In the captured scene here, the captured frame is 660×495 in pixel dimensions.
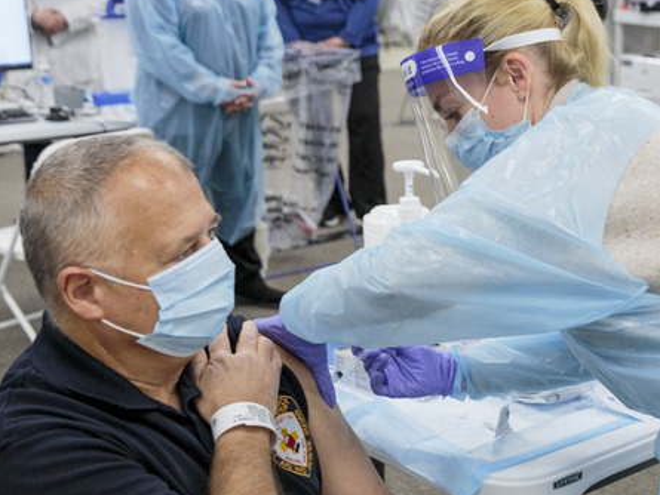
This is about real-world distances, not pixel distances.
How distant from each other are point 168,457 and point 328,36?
3565 millimetres

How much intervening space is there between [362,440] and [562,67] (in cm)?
58

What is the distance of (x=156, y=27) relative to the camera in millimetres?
3632

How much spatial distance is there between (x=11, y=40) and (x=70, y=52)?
0.84 m

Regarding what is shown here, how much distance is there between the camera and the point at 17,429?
1175 millimetres

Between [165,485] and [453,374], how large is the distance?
1.60 ft

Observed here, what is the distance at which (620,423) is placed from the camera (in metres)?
1.52

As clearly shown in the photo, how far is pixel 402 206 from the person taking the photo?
1.72 m

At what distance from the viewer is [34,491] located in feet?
3.76

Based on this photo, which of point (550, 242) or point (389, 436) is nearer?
point (550, 242)

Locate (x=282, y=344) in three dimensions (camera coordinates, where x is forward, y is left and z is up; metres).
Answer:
(1.50, 0.06, -0.13)

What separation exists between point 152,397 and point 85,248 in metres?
0.20

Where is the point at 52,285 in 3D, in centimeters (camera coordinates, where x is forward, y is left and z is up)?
(130, 31, -4)

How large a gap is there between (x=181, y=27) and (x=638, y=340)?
2710mm

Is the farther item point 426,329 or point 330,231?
point 330,231

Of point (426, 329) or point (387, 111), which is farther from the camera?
point (387, 111)

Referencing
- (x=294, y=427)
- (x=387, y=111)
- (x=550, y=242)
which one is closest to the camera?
(x=550, y=242)

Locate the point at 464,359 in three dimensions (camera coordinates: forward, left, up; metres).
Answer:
(1.55, -0.19, -0.16)

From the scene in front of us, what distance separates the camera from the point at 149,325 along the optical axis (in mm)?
1314

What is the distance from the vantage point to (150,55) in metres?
3.67

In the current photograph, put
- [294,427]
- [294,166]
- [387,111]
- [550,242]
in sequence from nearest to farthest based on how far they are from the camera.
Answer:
[550,242], [294,427], [294,166], [387,111]

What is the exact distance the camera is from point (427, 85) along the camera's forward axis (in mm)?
1448

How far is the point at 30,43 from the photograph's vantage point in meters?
4.10
